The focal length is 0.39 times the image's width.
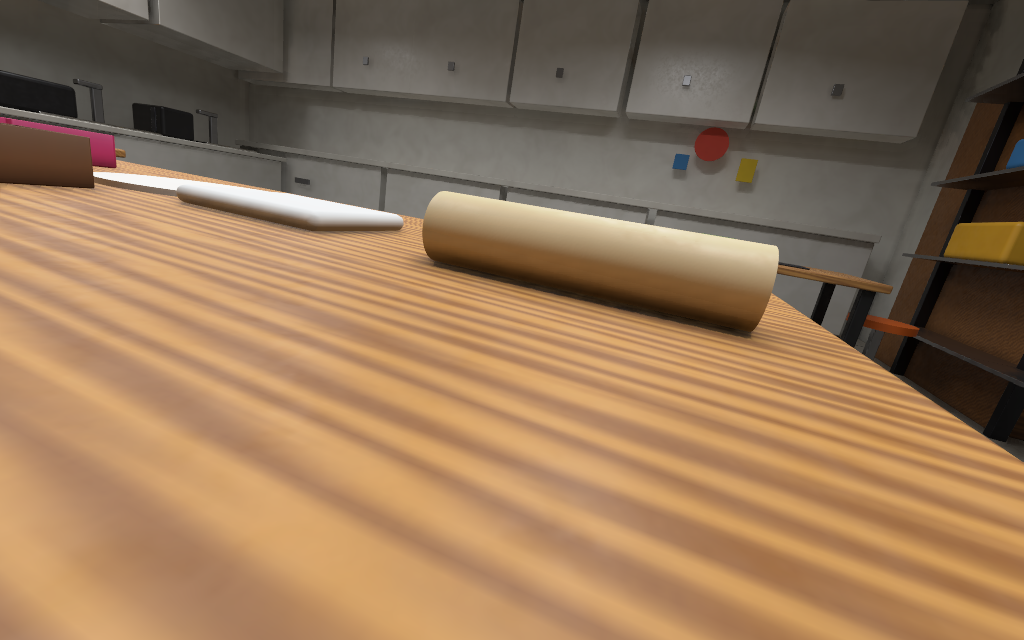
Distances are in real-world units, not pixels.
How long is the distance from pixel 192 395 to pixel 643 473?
7.63 inches

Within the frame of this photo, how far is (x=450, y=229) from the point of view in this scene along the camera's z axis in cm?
55.3

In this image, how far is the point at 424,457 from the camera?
16.4 centimetres

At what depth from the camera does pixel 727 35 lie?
14.334 feet

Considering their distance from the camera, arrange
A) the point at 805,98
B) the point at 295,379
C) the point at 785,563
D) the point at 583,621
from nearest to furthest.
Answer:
the point at 583,621 → the point at 785,563 → the point at 295,379 → the point at 805,98

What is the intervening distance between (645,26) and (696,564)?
572.4cm

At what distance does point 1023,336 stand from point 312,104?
8456 millimetres

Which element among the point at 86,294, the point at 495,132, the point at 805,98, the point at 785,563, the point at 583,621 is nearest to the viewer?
the point at 583,621

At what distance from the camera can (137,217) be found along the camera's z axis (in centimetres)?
57.0

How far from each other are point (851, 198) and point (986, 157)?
1572mm

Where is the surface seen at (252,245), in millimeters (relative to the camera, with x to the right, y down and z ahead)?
(-314, -90, 512)

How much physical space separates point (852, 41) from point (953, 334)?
115.07 inches

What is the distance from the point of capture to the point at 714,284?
1.489ft

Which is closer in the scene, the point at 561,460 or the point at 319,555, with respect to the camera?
the point at 319,555

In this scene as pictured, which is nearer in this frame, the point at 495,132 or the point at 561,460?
the point at 561,460

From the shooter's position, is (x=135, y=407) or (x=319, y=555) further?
(x=135, y=407)

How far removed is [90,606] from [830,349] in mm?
582

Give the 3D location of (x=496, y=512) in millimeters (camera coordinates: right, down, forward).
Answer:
(-5, 64, 142)

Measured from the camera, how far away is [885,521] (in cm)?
17.2

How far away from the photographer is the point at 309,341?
256 mm

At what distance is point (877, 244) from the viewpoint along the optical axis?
4.634m

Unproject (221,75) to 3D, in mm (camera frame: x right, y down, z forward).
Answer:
(-4691, -3948, 6830)

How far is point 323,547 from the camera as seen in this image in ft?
0.386
